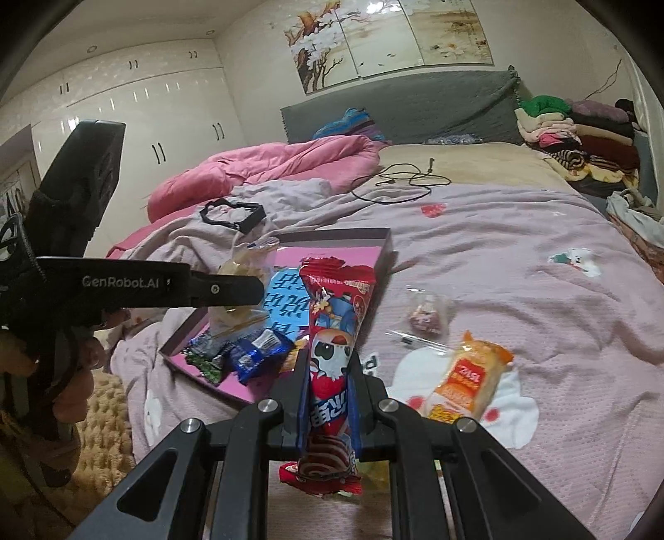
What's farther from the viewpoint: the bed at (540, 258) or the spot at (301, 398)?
the bed at (540, 258)
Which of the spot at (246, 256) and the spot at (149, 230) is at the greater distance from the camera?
the spot at (149, 230)
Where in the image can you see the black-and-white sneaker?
I don't see a black-and-white sneaker.
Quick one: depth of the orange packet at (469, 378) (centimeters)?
about 15.8 centimeters
